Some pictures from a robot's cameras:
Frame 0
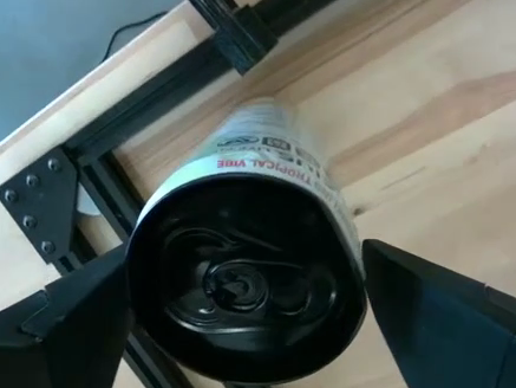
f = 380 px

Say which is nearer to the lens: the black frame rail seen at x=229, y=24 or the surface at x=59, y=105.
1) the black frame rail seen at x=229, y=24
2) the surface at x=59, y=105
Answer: 1) the black frame rail seen at x=229, y=24
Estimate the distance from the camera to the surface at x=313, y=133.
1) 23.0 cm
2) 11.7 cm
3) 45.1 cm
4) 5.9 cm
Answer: 1) 23.0 cm
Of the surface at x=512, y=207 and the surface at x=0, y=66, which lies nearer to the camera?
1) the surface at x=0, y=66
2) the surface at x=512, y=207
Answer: 2) the surface at x=512, y=207
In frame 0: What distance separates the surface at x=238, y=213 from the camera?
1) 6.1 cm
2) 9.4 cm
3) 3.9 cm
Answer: 2) 9.4 cm
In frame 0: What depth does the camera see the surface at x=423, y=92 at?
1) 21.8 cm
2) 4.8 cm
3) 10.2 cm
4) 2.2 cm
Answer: 1) 21.8 cm
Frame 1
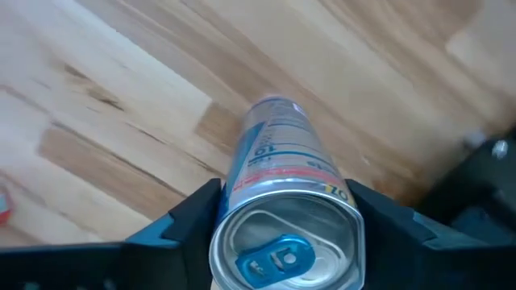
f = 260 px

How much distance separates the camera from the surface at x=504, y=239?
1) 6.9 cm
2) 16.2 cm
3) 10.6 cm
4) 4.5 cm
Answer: 2) 16.2 cm
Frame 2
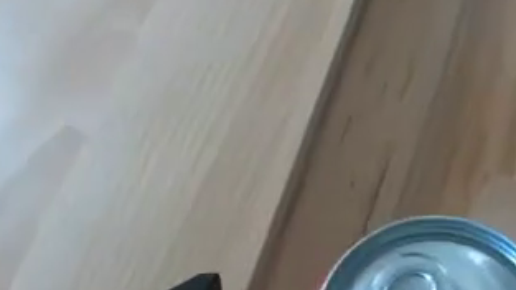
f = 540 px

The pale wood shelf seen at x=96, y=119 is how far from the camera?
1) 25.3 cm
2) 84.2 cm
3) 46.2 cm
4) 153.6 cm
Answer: 1) 25.3 cm
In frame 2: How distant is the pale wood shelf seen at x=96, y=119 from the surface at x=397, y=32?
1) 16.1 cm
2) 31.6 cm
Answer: 1) 16.1 cm
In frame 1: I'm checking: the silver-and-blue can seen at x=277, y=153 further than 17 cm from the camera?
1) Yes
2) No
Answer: 2) No
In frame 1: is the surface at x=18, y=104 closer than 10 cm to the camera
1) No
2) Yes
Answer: 1) No
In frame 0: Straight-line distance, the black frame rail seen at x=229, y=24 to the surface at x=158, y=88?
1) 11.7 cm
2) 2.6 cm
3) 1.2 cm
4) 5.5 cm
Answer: 4) 5.5 cm
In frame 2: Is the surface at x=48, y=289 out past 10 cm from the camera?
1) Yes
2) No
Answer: 1) Yes
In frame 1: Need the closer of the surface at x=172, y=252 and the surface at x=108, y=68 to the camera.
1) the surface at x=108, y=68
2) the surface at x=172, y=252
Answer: 2) the surface at x=172, y=252
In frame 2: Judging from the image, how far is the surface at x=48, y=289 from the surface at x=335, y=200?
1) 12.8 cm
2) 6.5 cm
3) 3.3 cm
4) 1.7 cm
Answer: 1) 12.8 cm
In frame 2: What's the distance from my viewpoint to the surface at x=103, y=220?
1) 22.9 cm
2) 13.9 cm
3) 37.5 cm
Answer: 1) 22.9 cm
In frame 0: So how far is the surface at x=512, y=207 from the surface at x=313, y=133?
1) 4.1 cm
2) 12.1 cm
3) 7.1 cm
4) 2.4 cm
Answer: 2) 12.1 cm
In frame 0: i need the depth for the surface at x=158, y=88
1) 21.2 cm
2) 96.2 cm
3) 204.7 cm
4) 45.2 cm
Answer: 1) 21.2 cm
